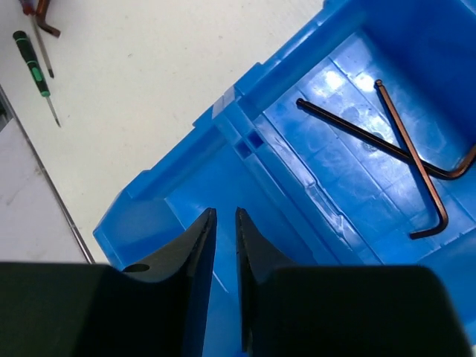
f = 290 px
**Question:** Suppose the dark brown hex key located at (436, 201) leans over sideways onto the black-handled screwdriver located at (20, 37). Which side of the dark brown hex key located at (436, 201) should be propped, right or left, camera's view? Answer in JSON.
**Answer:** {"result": "left"}

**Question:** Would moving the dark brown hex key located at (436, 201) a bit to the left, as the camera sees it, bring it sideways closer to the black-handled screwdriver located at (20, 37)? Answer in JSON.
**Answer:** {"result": "yes"}

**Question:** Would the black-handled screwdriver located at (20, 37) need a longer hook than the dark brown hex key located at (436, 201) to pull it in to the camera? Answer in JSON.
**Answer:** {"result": "yes"}

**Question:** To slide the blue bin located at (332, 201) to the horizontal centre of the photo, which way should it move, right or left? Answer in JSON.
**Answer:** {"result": "left"}

